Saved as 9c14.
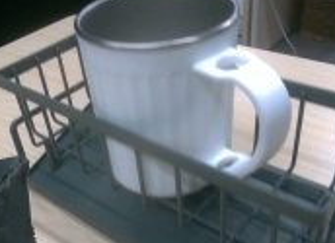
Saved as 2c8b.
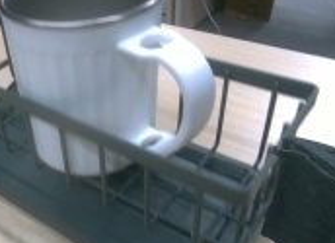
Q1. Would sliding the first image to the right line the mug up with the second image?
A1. no

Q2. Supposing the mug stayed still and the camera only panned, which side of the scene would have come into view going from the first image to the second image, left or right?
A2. right

